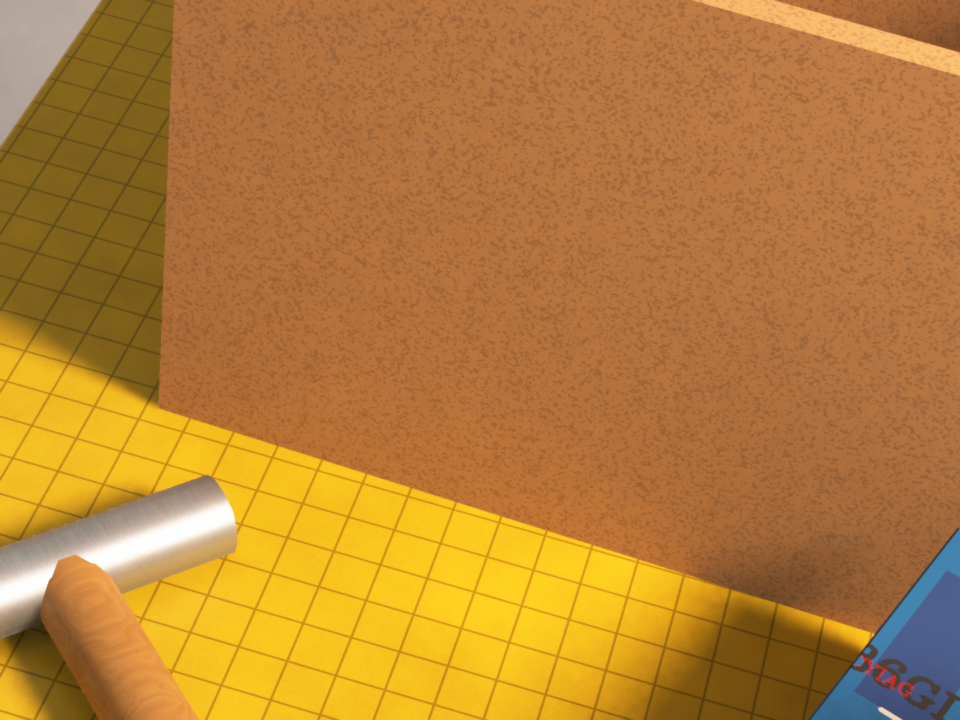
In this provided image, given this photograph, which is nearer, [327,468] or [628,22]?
[628,22]

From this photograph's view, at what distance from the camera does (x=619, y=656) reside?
0.733m

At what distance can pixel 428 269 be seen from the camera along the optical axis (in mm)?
706

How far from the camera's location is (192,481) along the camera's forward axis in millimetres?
731

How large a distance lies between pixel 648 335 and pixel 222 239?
13.8cm

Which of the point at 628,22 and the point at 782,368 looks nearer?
the point at 628,22

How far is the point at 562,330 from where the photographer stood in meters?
0.706

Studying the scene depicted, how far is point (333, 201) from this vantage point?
69.9 cm

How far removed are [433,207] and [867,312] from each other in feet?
0.434

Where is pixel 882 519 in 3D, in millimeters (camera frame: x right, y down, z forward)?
(126, 50, 718)

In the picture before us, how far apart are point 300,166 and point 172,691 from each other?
0.161 m

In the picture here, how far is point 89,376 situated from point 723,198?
0.252 meters

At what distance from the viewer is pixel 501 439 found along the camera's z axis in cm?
74.5

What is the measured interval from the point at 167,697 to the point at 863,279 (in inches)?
9.27

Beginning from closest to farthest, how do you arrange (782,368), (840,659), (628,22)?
1. (628,22)
2. (782,368)
3. (840,659)

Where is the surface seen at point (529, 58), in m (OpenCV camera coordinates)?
(0.014, -0.084, 0.642)

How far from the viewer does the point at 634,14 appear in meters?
0.622

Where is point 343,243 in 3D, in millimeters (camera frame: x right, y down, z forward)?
(-42, -36, 709)

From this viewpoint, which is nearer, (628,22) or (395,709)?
(628,22)

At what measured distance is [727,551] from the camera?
0.748 m

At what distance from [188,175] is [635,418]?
0.520ft

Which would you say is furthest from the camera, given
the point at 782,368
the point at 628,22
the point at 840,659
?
the point at 840,659

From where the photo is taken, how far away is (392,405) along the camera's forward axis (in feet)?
2.461
